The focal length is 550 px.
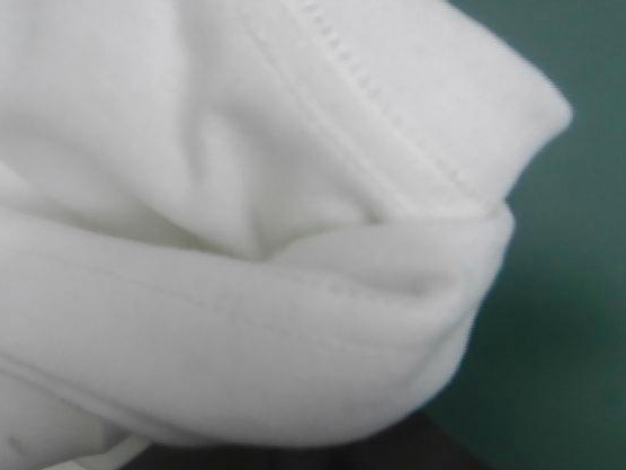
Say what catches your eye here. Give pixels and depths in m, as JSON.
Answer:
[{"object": "T-shirt", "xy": [220, 192], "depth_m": 0.099}]

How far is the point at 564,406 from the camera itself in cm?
12.3

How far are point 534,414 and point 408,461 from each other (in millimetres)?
66

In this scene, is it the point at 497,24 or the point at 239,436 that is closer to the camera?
the point at 239,436

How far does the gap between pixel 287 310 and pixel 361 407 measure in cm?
1.6

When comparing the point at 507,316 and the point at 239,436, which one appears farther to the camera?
the point at 507,316

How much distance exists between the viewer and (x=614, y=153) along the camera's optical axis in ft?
0.365

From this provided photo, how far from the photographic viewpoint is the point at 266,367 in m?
0.076

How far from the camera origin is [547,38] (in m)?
0.109

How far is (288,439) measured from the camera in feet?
0.252

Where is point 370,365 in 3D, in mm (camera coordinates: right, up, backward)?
(8, -17, -75)

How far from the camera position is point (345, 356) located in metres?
0.075

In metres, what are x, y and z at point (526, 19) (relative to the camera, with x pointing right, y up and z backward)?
(0.041, 0.042, -0.109)

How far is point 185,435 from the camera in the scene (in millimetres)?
76

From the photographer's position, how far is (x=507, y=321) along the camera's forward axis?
0.398 ft

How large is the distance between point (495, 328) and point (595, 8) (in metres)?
0.067

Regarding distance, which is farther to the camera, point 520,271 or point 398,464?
point 520,271
